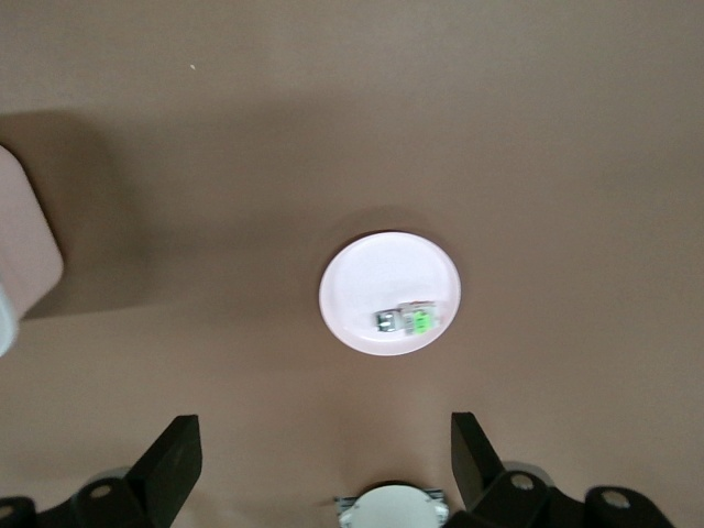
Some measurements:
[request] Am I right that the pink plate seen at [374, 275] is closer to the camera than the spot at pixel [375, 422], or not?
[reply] Yes
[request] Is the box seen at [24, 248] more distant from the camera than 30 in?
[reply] No
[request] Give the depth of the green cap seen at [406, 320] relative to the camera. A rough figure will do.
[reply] That's 0.57 m.
